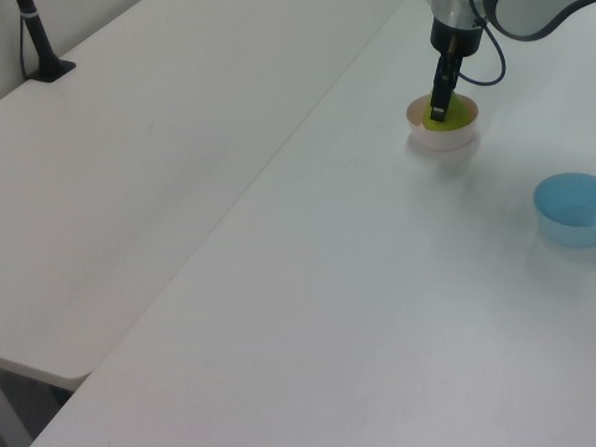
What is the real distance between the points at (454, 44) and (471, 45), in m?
0.027
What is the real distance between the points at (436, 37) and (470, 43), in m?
0.050
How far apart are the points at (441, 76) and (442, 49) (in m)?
0.038
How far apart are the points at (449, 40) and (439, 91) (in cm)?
7.5
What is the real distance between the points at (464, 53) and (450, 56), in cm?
2.0
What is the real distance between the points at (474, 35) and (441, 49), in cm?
5.2
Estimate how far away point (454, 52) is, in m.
1.103
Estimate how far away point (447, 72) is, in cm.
111.3
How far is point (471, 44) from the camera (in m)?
1.100
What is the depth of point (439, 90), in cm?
111.5
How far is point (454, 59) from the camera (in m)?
1.111
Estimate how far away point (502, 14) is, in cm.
93.4
